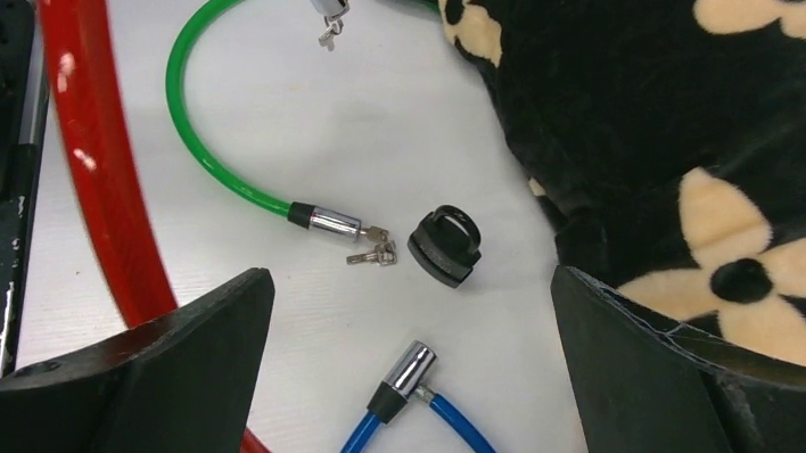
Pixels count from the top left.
<question>How much left-right adjustment before the fingers are lined up with the pillow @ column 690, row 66?</question>
<answer>right: 179mm</answer>
<question>how far left-right is the silver key @ column 381, row 256 relative to the hand</question>
<answer>left: 28mm</answer>
